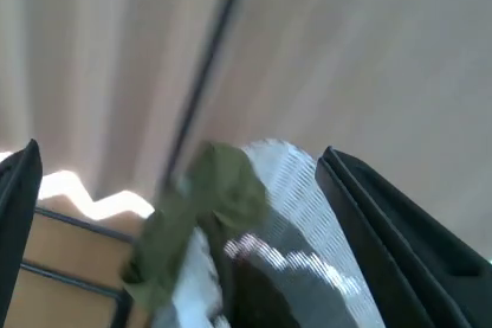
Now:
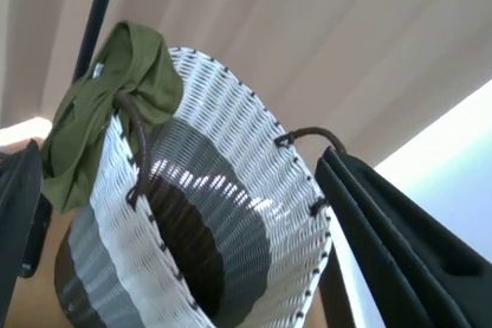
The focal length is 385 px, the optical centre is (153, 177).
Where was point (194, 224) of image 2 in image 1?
[281, 313]
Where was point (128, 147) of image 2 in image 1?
[211, 267]
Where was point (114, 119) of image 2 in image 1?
[198, 236]
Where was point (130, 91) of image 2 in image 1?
[214, 209]
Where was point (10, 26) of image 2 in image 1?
[108, 114]
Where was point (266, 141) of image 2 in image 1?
hidden
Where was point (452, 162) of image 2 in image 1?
out of view
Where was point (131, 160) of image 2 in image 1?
[214, 281]
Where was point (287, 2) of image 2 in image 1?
[386, 88]
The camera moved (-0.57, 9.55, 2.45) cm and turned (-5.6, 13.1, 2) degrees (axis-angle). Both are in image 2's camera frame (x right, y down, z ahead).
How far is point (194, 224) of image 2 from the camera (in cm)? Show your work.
Match in image 1: (281, 313)
Lens distortion: small
Without the rotation = (281, 313) rotated by (5.6, -13.1, -2) degrees = (190, 264)
Shift in y = 264 - 224 = 40 px
Pixels from centre = 264 - 177 = 87 px
Depth = (focal length * move down - pixels from centre * move ahead) / shift = (385 * 9.55 - 87 * 2.45) / 40 = (3676.75 - 213.15) / 40 = 3463.6 / 40 = 86.6 cm
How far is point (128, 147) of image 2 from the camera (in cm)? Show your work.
Match in image 1: (211, 267)
Lens distortion: small
Without the rotation = (211, 267) rotated by (5.6, -13.1, -2) degrees = (125, 227)
Shift in y = 227 - 147 = 80 px
Pixels from centre = 227 - 177 = 50 px
Depth = (focal length * move down - pixels from centre * move ahead) / shift = (385 * 9.55 - 50 * 2.45) / 80 = (3676.75 - 122.5) / 80 = 3554.25 / 80 = 44.4 cm
